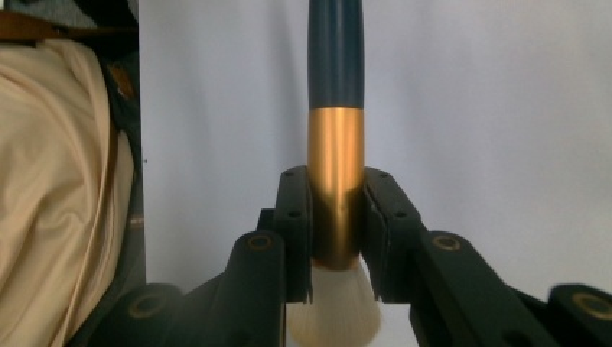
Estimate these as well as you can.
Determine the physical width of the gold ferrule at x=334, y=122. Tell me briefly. Best guess: 13 mm.
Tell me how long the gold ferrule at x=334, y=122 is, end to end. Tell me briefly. Somewhere around 40 mm.
